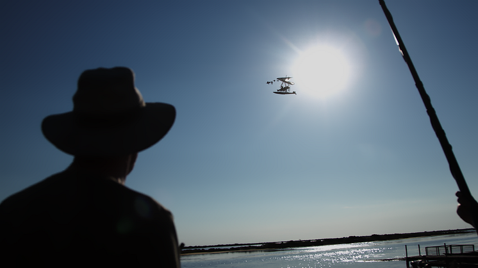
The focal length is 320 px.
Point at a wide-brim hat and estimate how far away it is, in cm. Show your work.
Location: (108, 117)
Edges: (41, 126), (173, 108)
Size in the image = sqrt((173 - 41)^2 + (126 - 108)^2) = 133 px
Physical size: about 34.0 cm
Depth = focal length * physical size / size in the image = 320 * 34.0 / 133 = 81.8 cm
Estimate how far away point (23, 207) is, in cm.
63.5
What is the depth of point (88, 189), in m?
0.636
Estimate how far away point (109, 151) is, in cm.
75.1
